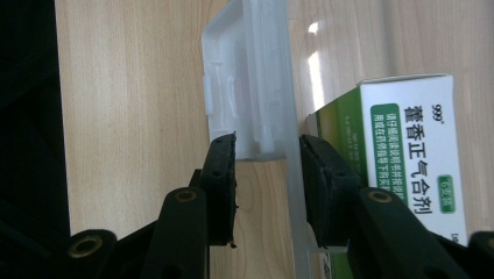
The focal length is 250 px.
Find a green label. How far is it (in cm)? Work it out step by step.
Position in the image: (385, 113)
Edge pixels: (384, 105), (392, 191)
Span in the image = √((392 - 384)² + (191 - 105)²) = 86 px
Actual span ≈ 2.7 cm
Distance from the camera = focal length × actual span / span in the image = 250 × 2.7 / 86 = 7.8 cm
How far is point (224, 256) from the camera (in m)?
0.174
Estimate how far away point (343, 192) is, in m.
0.071
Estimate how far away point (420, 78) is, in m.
0.079
